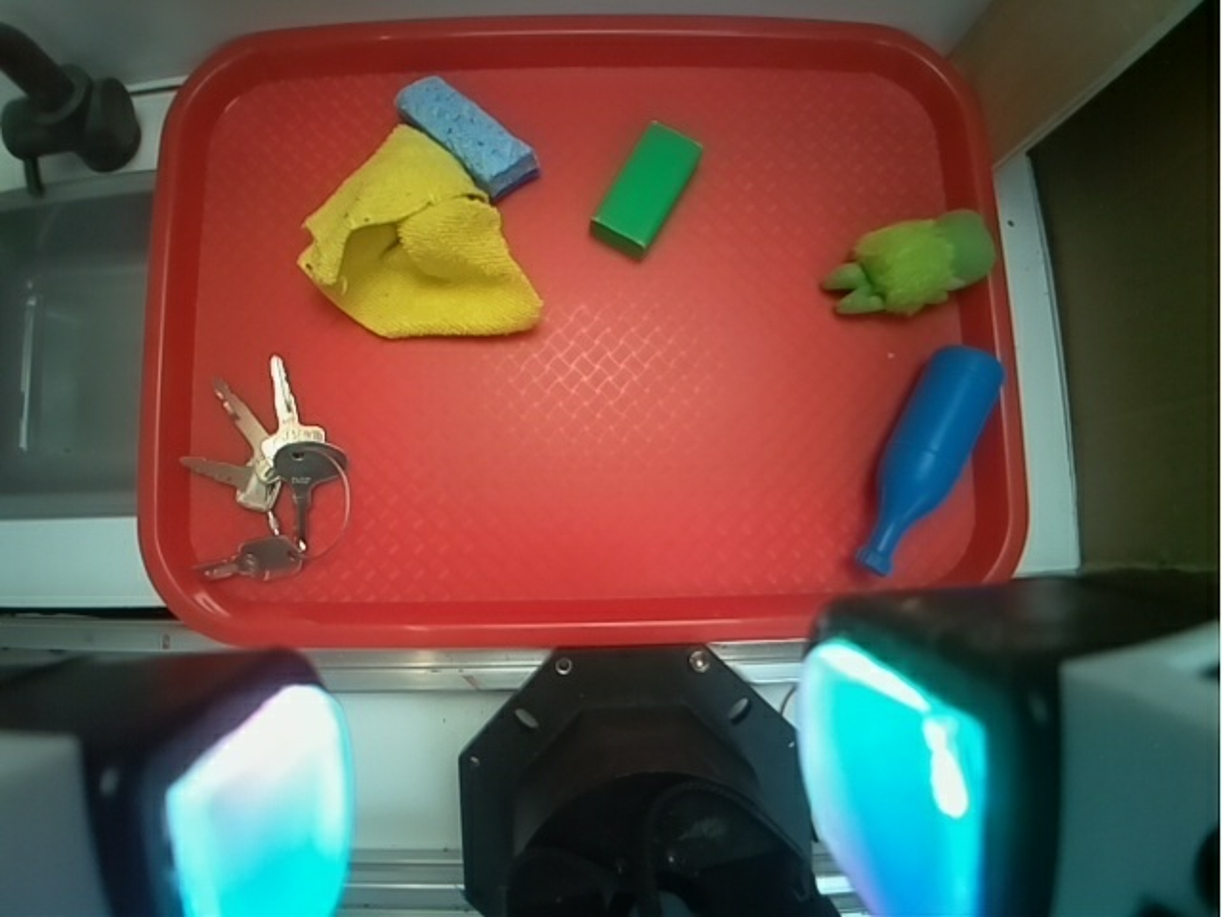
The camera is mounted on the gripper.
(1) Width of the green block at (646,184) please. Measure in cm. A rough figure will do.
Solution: About 3 cm.
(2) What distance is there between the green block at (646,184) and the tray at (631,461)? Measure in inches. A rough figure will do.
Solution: About 5 in.
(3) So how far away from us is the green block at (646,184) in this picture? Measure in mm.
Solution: About 293 mm.
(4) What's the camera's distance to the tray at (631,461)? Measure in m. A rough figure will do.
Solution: About 0.29 m.
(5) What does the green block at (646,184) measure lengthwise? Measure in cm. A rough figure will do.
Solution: About 7 cm.
